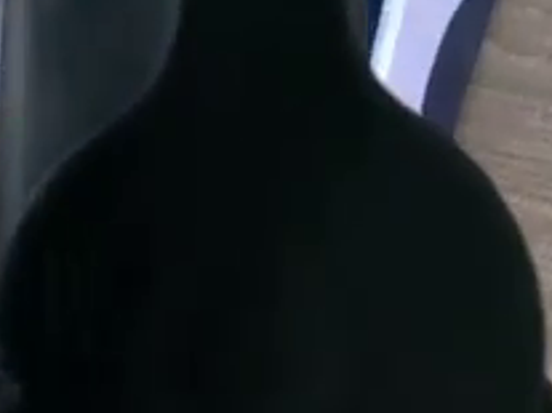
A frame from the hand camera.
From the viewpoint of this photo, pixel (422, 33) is eighteen centimetres away.
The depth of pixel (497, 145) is twenty-two centimetres.
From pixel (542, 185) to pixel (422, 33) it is six centimetres.
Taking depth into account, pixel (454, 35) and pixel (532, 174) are four centimetres apart.
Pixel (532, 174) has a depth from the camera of twenty-two centimetres.
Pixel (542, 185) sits twenty-two centimetres from the camera.
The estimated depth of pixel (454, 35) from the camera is twenty centimetres.
